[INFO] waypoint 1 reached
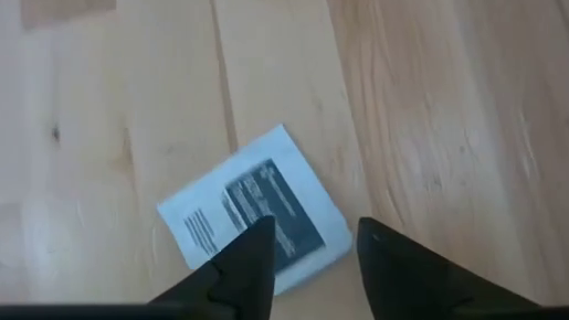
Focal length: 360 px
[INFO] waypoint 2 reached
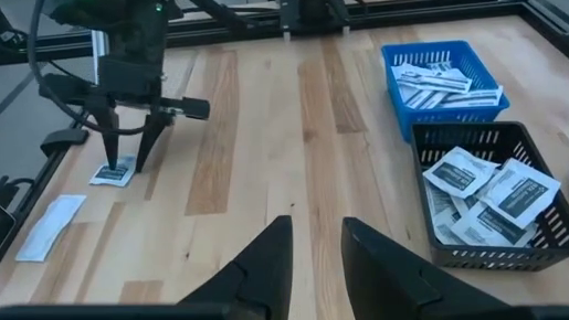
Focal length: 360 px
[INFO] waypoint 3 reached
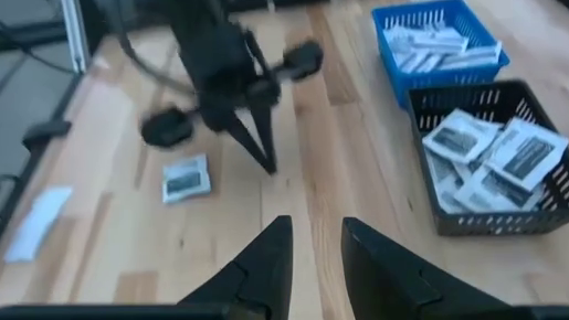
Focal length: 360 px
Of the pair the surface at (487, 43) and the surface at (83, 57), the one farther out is the surface at (83, 57).
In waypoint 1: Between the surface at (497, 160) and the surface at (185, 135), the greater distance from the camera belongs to the surface at (185, 135).
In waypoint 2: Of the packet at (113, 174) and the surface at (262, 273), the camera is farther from the packet at (113, 174).
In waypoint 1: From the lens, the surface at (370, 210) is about 5 inches away.
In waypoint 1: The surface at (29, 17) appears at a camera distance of 6 inches.
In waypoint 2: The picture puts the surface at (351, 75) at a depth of 22 inches.
